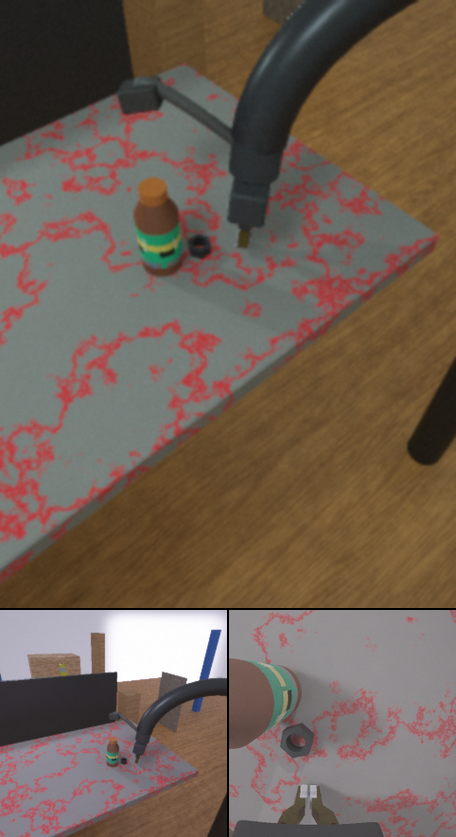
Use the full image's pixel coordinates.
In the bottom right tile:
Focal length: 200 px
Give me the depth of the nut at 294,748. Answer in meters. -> Looks like 0.169 m.
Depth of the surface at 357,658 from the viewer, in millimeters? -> The depth is 157 mm.
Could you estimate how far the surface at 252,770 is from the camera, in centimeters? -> Roughly 18.3 cm.
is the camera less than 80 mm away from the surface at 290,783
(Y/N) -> N.
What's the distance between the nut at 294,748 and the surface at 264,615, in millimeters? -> Estimated: 125 mm.
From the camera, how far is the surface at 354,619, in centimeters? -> I'd estimate 14.9 cm.
